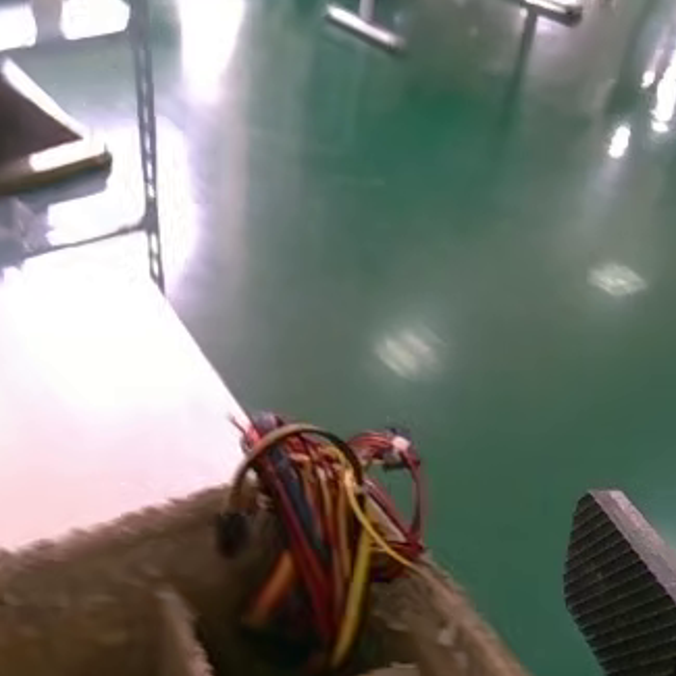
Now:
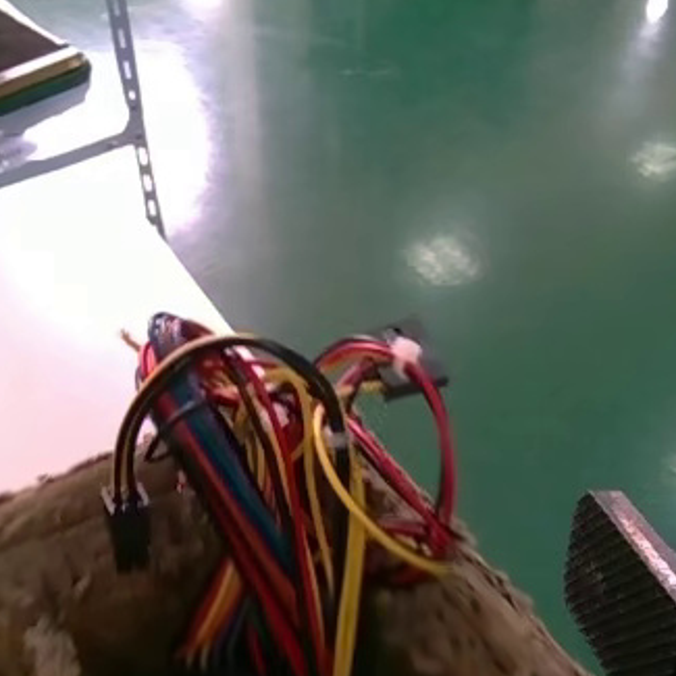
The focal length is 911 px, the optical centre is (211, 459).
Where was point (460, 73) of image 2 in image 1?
[439, 188]
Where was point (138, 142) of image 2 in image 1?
[150, 230]
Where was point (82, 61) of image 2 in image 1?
[104, 153]
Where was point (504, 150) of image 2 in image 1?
[473, 261]
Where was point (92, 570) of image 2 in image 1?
[197, 557]
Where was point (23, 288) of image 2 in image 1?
[69, 357]
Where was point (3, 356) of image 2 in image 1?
[52, 412]
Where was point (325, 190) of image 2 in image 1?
[311, 282]
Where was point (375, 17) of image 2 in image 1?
[365, 129]
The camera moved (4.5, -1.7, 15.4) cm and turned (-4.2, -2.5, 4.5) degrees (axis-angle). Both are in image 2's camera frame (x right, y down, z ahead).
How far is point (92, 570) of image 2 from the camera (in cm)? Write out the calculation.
Match in image 1: (197, 557)
Lens distortion: small
Without the rotation = (197, 557) rotated by (4.2, 2.5, -4.5) degrees = (242, 489)
Shift in x = 242 − 92 = 150 px
Pixels from centre = 242 − 211 = 31 px
Depth = (focal length × move right − pixels from centre × move ahead) / shift = (911 × 4.5 − 31 × 15.4) / 150 = (4099.5 − 477.4) / 150 = 3622.1 / 150 = 24.1 cm
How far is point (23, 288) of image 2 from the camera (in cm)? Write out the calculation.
Match in image 1: (69, 357)
Lens distortion: small
Without the rotation = (69, 357) rotated by (4.2, 2.5, -4.5) degrees = (98, 300)
Shift in x = 98 − 23 = 75 px
Pixels from centre = 98 − 211 = -113 px
Depth = (focal length × move right − pixels from centre × move ahead) / shift = (911 × 4.5 − (-113) × 15.4) / 75 = (4099.5 − (-1740.2)) / 75 = 5839.7 / 75 = 77.9 cm
